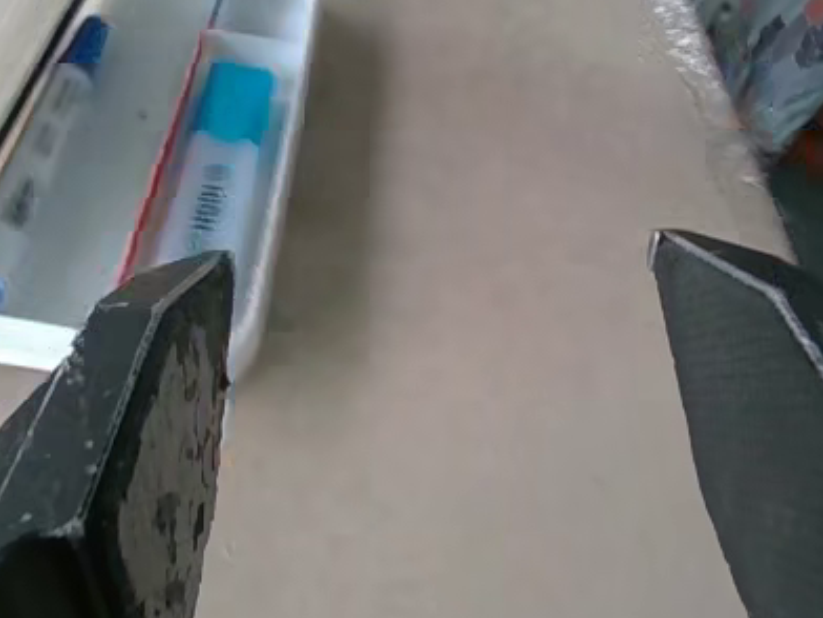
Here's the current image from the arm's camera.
1. I'm about to grab the dark blue cap at <236, 95>. How wide is it? Use meters. Roughly is fine. Answer in JSON.
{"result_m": 0.02}
2. How far is the dark blue cap at <236, 95> from me, looking through this camera? Use meters. Roughly is fine. Answer in JSON.
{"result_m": 0.26}
